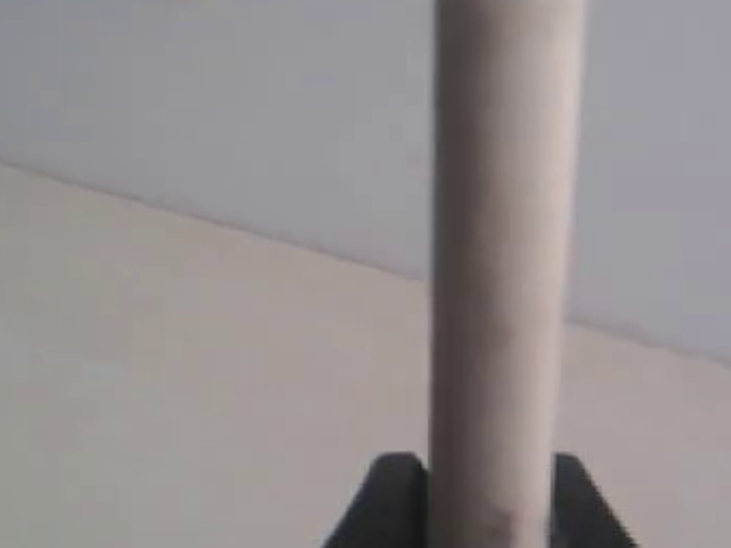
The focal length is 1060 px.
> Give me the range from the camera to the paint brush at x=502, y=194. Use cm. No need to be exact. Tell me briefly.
The paint brush at x=502, y=194 appears at a camera distance of 8 cm.
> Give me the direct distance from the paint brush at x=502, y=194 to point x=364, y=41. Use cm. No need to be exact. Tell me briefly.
Taking depth into account, the paint brush at x=502, y=194 and point x=364, y=41 are 40 cm apart.
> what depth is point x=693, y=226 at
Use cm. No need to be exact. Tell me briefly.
From the viewpoint of this photo, point x=693, y=226 is 47 cm away.
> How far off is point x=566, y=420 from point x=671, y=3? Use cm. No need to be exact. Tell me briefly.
The distance of point x=671, y=3 from point x=566, y=420 is about 18 cm.
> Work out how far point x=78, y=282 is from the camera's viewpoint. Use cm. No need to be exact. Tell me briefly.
The camera is separated from point x=78, y=282 by 48 cm.
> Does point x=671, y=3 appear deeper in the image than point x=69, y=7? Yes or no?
No
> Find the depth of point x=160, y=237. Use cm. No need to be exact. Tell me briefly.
Seen from the camera, point x=160, y=237 lies at a depth of 52 cm.
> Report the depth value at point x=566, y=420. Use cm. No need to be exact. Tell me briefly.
The range from the camera to point x=566, y=420 is 46 cm.
